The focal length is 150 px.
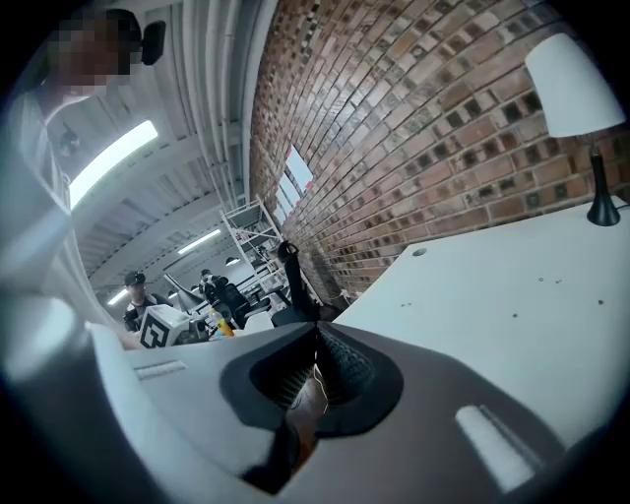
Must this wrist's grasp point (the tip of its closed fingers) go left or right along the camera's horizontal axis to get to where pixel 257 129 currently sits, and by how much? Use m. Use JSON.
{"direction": "left", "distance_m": 0.584}

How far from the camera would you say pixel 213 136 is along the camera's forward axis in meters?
1.344

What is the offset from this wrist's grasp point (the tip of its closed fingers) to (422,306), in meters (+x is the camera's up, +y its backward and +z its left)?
(-0.071, -0.171, -0.242)

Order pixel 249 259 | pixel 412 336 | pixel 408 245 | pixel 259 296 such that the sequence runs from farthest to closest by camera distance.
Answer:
pixel 259 296 → pixel 249 259 → pixel 408 245 → pixel 412 336

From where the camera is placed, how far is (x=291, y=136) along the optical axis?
34.51 inches

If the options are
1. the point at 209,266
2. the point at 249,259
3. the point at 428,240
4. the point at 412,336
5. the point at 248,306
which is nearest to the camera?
the point at 412,336

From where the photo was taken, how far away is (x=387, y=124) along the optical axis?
426 millimetres

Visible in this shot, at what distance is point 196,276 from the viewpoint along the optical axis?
11.400ft

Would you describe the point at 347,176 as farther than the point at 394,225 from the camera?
Yes

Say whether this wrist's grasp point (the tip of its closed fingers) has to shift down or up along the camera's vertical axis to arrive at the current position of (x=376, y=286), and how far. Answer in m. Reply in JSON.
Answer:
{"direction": "down", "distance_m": 0.070}

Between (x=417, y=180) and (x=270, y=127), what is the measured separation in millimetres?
1218

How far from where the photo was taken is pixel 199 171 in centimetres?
203.0

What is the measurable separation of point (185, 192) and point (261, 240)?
1.928m

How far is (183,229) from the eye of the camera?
2890 mm

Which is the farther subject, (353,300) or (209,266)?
(209,266)

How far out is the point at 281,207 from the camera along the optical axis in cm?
168.0

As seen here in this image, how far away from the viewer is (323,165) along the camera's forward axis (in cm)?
81.6

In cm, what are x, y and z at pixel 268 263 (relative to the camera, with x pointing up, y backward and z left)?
(-18.6, -213.6, 71.5)

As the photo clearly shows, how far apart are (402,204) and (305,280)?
188.0 centimetres

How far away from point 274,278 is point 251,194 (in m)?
1.610

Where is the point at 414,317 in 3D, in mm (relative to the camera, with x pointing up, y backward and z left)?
(-141, -265, -207)

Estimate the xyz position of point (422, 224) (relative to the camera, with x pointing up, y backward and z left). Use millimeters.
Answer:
(107, -533, -437)

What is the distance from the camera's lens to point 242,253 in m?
1.944

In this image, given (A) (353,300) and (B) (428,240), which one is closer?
(B) (428,240)

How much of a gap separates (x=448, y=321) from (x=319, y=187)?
0.959m

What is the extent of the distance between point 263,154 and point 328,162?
100.3 cm

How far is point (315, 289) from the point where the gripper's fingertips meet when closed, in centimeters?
221.6
